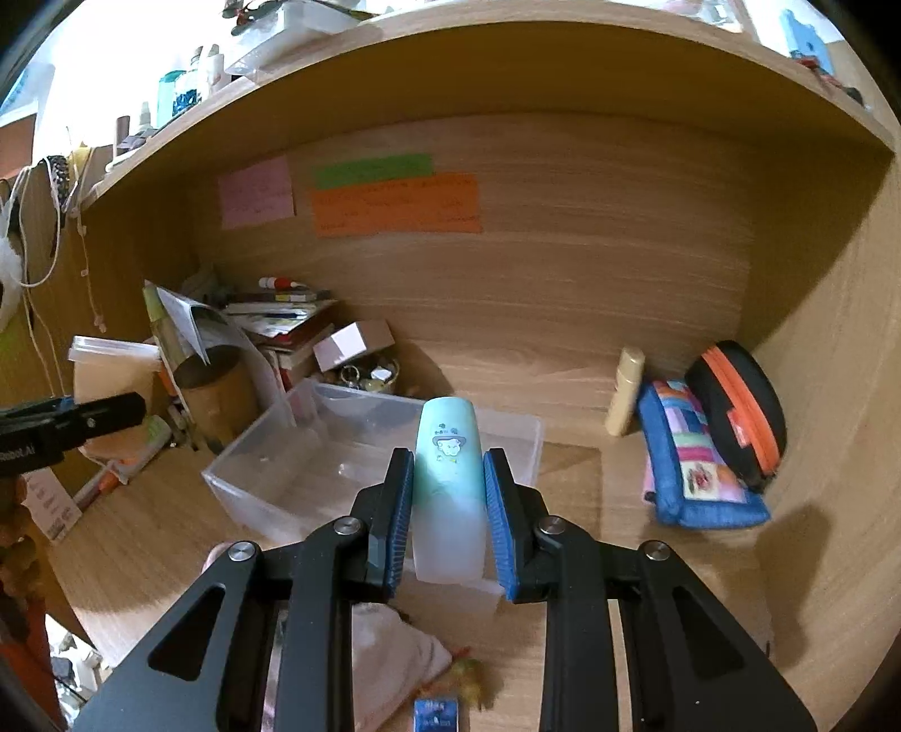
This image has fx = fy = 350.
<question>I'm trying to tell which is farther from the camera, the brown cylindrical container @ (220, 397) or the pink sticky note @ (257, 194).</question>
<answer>the pink sticky note</answer>
